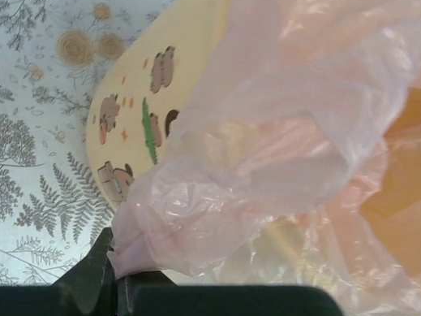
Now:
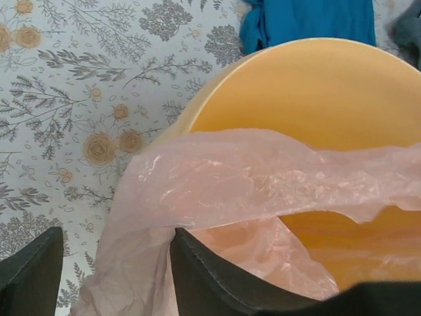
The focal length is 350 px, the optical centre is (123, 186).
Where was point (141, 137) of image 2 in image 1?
[122, 45]
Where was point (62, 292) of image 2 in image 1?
[24, 207]
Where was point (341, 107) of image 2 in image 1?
out of view
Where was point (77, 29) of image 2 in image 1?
out of view
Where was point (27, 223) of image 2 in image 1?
out of view
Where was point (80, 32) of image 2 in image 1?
out of view
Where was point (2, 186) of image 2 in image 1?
out of view
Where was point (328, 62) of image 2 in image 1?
out of view
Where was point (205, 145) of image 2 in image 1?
out of view
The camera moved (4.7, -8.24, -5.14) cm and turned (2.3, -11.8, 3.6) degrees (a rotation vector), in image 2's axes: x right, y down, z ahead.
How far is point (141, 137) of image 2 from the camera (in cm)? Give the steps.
In image 1: (122, 45)
Lens distortion: small
Corrected for the turn = (122, 45) rotated by (-2.3, 11.8, -3.6) degrees = (186, 57)
Disparity in y = 57 - 137 = -80 px
Pixels from centre = 57 - 186 = -129 px
Depth = (focal length * move down - pixels from centre * move ahead) / disparity = (350 * (-8.24) - (-129) * (-5.14)) / (-80) = (-2884 - 663.06) / (-80) = -3547.06 / (-80) = 44.3 cm
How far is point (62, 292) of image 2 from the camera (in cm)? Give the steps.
In image 1: (24, 207)
Lens distortion: small
Corrected for the turn = (24, 207) rotated by (-2.3, 11.8, -3.6) degrees = (100, 224)
Disparity in y = 224 - 292 = -68 px
Pixels from centre = 224 - 186 = 38 px
Depth = (focal length * move down - pixels from centre * move ahead) / disparity = (350 * (-8.24) - 38 * (-5.14)) / (-68) = (-2884 - (-195.32)) / (-68) = -2688.68 / (-68) = 39.5 cm
